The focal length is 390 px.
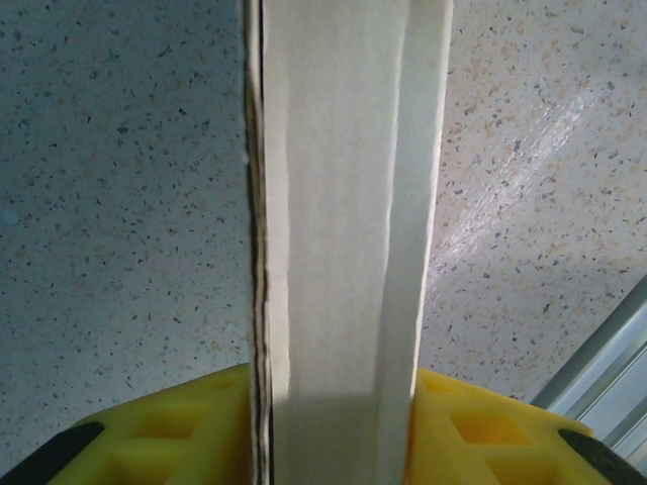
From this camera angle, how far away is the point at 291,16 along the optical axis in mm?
62

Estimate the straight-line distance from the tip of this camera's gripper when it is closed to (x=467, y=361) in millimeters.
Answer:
144

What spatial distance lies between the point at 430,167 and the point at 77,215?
0.611 feet

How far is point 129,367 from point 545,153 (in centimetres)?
23.8

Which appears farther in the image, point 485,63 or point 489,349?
point 489,349

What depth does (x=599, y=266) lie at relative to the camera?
0.200 metres

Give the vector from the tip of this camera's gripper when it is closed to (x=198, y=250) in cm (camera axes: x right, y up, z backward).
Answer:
(-6.3, 3.0, -10.3)

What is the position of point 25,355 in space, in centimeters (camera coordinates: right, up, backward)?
(-15.9, -6.1, -20.8)

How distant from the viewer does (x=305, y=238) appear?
69 mm

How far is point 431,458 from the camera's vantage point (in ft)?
0.202

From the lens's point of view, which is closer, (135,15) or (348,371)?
(348,371)

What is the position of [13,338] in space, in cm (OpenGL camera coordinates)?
(-16.4, -5.1, -20.6)

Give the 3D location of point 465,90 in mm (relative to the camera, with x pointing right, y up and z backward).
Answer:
(65, 69, -179)

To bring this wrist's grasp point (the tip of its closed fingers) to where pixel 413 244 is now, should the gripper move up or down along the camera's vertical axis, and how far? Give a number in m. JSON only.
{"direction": "up", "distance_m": 0.034}

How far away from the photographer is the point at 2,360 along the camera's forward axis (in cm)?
20.9

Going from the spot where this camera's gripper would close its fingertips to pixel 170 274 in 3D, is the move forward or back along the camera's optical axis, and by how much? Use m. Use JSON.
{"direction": "forward", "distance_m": 0.105}

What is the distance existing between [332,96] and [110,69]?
158mm

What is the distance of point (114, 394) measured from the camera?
0.214 meters

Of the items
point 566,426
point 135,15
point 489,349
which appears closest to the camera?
point 566,426

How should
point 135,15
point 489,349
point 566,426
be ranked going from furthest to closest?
1. point 489,349
2. point 135,15
3. point 566,426

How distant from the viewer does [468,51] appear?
17.5 centimetres

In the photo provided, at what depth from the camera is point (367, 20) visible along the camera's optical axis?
0.062 meters

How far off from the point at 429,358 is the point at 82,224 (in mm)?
190

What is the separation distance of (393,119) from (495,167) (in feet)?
0.465

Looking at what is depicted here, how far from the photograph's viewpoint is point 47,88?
17.7 centimetres

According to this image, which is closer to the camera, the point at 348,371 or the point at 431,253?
the point at 348,371

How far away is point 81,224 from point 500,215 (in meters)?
0.207
